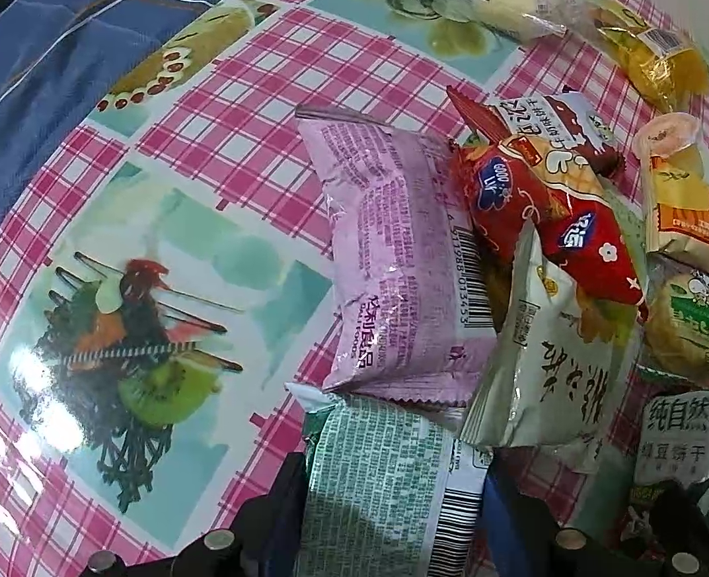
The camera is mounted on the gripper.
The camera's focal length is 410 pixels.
Operator: depth check: the surface at (620, 574) vs the surface at (672, 308), which is farther
Robot: The surface at (672, 308)
Operator: In this picture, how far from the camera is the surface at (133, 57)?
Robot: Roughly 7.0 inches
Operator: Tell me the distance from the viewpoint to the surface at (314, 132).
Robot: Roughly 5.1 inches
Operator: What's the z-distance of the surface at (467, 84) from the camera?
Robot: Roughly 7.3 inches
Operator: How far away from the viewer does the surface at (344, 40) sit?
Robot: Roughly 7.4 inches
Operator: What's the depth to the surface at (651, 108)?
Robot: Roughly 8.1 inches
Operator: What distance is there between the surface at (344, 40) and the surface at (133, 57)?
Robot: Roughly 4.6 inches
